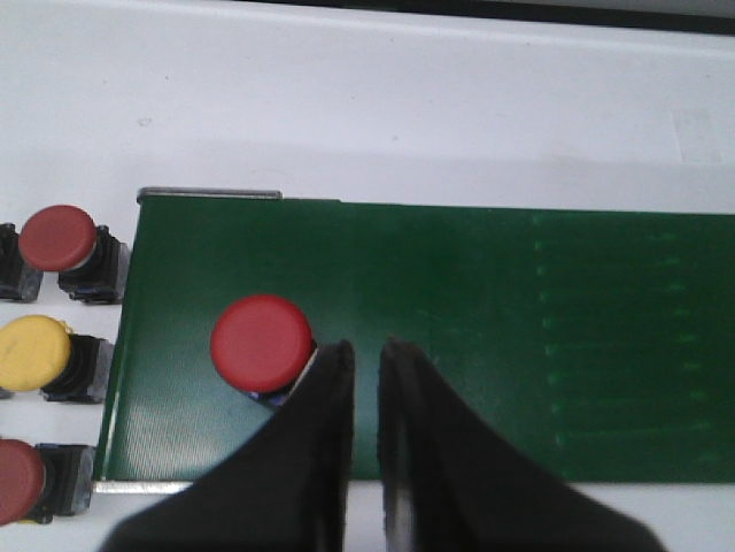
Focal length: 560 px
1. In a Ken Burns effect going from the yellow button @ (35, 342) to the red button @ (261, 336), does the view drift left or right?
right
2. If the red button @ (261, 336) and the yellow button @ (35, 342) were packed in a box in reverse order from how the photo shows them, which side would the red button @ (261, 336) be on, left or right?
left
